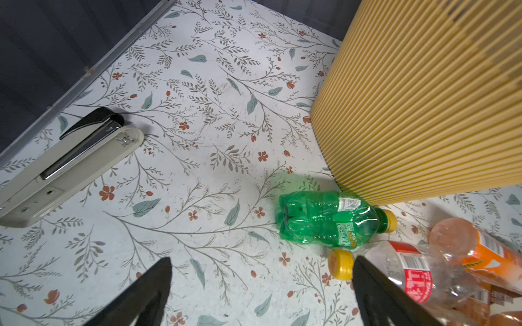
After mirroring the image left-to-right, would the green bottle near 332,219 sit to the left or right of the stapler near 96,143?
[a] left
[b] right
a
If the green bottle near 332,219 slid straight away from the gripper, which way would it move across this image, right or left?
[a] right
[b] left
a
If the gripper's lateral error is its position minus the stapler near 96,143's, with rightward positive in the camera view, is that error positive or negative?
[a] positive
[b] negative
a
